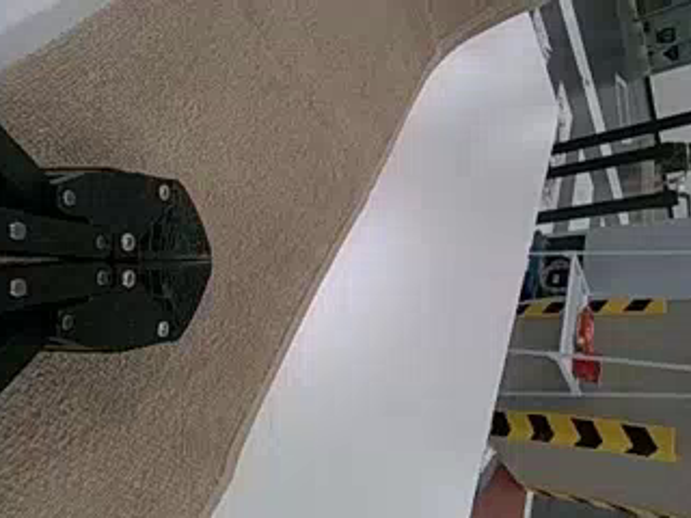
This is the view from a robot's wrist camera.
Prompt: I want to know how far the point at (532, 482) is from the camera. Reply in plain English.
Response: The point at (532, 482) sits about 2453 millimetres away.

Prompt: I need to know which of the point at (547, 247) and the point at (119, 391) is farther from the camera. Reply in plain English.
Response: The point at (547, 247) is the more distant one.

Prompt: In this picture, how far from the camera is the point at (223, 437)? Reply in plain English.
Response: About 231 millimetres from the camera.

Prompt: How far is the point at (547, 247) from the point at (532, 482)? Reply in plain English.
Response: ~1292 millimetres

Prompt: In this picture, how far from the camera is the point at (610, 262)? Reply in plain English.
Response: Roughly 2333 millimetres from the viewpoint.

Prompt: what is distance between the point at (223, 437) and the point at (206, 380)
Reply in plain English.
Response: Roughly 30 millimetres in a straight line.

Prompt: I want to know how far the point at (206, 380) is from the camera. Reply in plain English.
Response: Close to 227 millimetres.

